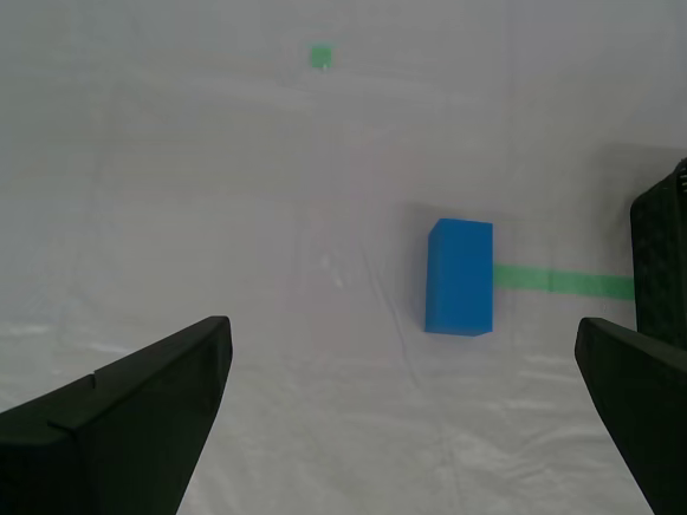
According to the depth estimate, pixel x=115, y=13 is 409mm from the camera.
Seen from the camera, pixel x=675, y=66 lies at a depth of 414mm.
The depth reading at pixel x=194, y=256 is 353mm.
